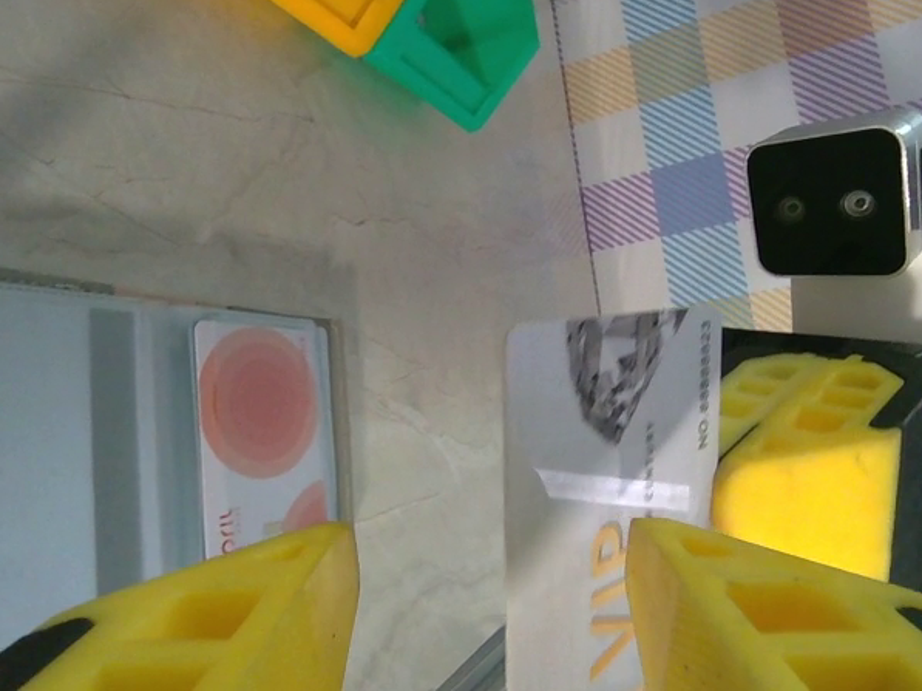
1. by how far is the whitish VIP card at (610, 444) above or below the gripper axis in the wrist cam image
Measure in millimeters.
10 up
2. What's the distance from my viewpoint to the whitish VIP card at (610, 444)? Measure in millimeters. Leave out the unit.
101
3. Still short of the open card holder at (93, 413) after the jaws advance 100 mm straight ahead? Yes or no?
no
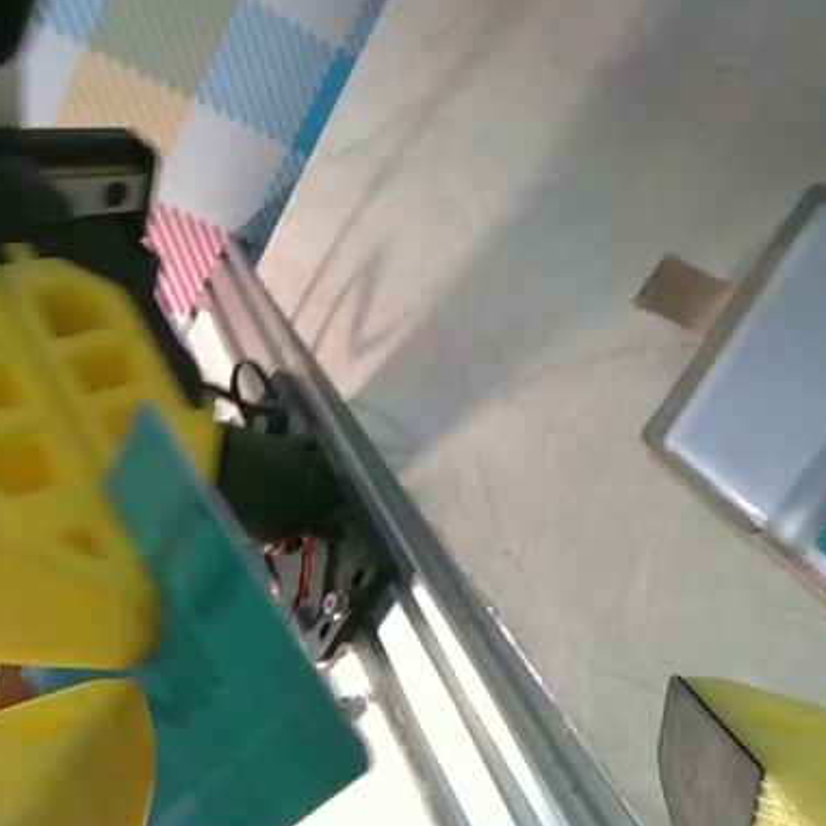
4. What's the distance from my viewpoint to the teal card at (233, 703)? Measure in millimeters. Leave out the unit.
111
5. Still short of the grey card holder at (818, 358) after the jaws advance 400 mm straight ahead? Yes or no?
no
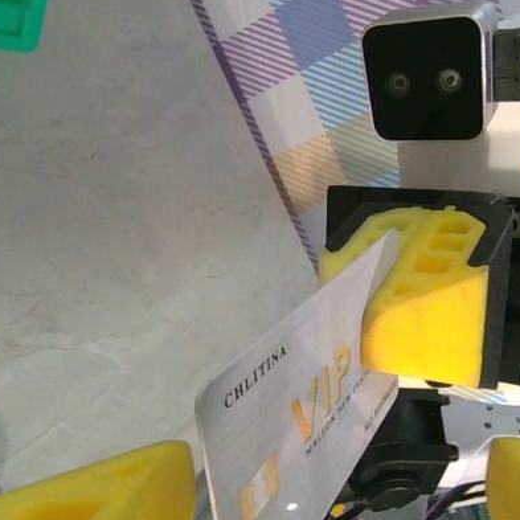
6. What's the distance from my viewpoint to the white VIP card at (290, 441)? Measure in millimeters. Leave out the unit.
98
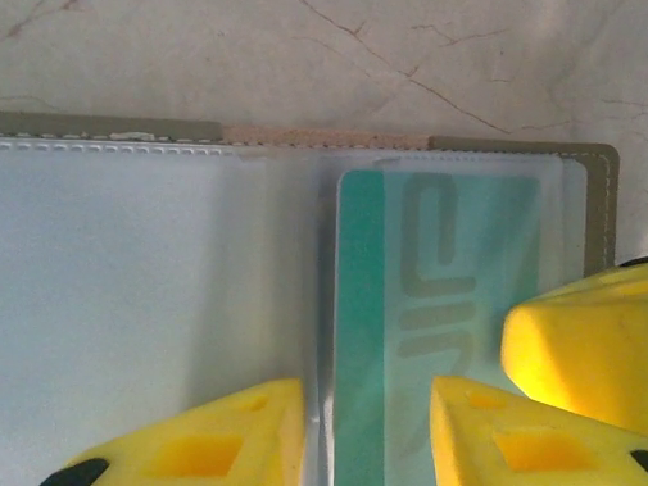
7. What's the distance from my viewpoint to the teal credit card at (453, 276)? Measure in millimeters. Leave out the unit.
102
